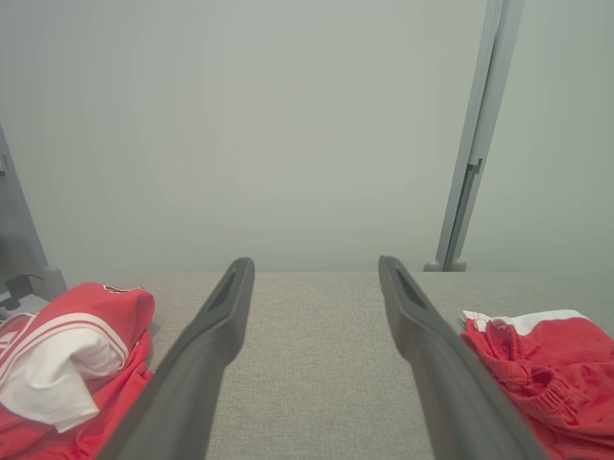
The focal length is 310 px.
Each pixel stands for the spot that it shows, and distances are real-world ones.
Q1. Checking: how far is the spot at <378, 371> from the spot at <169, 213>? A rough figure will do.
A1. 60 centimetres

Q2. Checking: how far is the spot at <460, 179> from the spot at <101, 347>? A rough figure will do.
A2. 74 centimetres

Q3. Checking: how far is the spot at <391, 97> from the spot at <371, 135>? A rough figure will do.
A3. 8 centimetres

